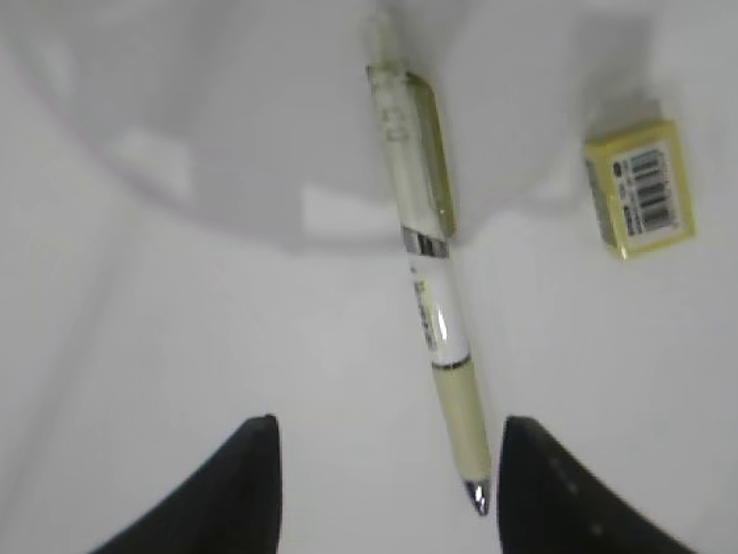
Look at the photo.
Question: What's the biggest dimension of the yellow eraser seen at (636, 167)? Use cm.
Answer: ~3.3 centimetres

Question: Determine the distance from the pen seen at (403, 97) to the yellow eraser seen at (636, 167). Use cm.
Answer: ~6.2 centimetres

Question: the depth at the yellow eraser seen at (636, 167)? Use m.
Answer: ~0.167 metres

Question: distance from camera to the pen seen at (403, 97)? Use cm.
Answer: ~16.6 centimetres

